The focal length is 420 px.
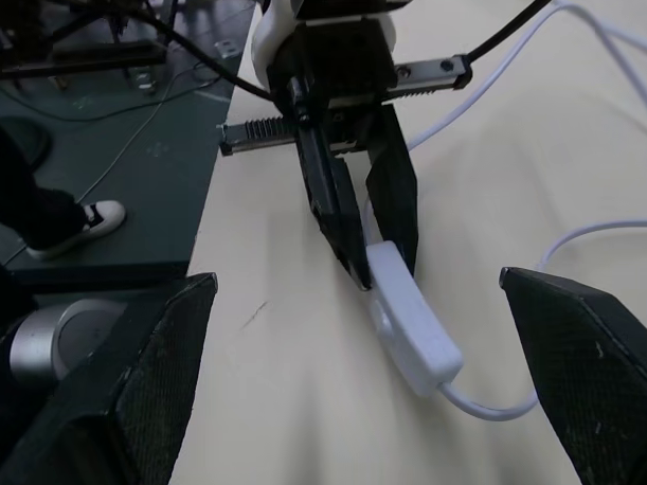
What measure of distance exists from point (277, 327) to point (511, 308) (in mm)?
140

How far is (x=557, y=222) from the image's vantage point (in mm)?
249

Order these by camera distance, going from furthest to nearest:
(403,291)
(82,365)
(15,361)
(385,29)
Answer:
(15,361) > (385,29) > (403,291) > (82,365)

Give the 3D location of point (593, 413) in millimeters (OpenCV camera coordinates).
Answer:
(45, 29, 69)

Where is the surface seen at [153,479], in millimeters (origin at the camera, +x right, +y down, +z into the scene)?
(-27, 38, 65)

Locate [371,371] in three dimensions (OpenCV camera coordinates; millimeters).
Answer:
(23, 63, 203)

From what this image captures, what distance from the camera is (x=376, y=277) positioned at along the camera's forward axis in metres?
0.147

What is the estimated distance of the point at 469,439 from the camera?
0.182m

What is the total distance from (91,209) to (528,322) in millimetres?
1385

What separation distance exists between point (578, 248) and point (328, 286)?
14.4 cm

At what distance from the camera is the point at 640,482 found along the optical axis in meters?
0.062

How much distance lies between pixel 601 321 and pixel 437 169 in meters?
0.219

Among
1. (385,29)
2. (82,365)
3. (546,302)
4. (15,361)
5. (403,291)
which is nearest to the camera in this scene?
(82,365)

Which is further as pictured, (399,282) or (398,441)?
(398,441)

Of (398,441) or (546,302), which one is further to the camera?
(398,441)

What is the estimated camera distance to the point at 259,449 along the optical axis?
0.606ft

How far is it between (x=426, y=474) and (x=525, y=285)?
120 millimetres

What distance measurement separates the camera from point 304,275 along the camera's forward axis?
237mm

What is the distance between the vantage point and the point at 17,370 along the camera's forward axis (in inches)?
13.60

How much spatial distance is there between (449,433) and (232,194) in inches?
7.45

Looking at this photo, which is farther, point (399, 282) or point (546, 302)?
point (399, 282)

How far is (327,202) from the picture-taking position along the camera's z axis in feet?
0.509

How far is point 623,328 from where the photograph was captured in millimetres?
68
